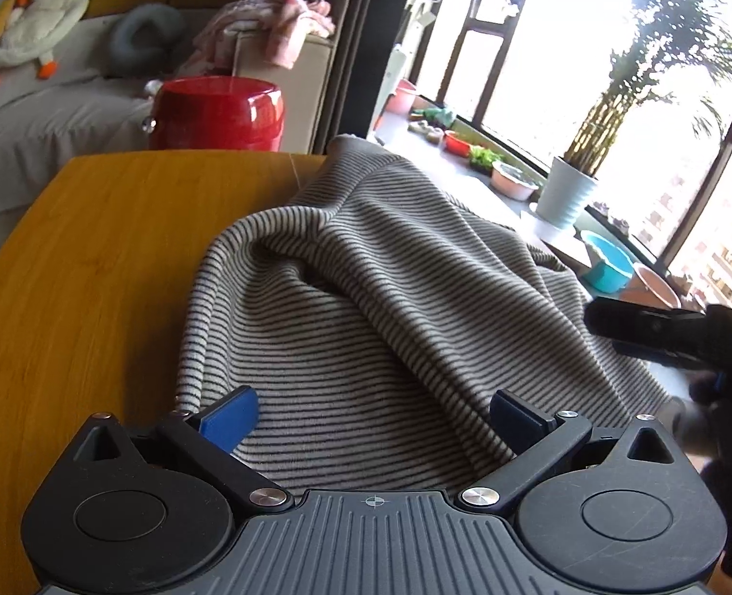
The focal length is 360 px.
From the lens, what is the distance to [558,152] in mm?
2199

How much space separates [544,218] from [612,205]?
52.6 cm

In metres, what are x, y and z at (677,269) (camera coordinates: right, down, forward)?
(1.723, -0.168, 1.443)

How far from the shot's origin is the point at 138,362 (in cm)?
15.7

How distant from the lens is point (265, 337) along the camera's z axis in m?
0.18

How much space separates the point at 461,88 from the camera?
3.05 m

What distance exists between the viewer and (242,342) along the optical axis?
0.17 metres

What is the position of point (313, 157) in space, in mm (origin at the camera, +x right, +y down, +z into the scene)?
(-62, -165, 400)

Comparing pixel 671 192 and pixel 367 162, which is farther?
pixel 671 192

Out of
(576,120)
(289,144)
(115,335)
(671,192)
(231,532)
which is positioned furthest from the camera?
(576,120)

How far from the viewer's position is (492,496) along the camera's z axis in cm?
6.0

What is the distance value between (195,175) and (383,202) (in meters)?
0.20

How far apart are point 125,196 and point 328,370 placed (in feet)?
0.81

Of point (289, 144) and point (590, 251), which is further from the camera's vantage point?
point (590, 251)

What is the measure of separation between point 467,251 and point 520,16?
3237 mm

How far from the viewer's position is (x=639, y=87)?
4.089 ft

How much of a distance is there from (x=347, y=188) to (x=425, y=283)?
9.3cm

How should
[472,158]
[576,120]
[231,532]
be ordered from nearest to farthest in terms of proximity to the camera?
[231,532] → [576,120] → [472,158]

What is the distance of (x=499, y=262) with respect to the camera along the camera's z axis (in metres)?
0.23

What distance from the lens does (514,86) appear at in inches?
96.50

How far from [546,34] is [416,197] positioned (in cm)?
297.3

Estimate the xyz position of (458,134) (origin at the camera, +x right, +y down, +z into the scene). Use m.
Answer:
(0.785, -1.403, 2.816)

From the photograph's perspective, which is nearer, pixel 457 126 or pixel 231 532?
pixel 231 532
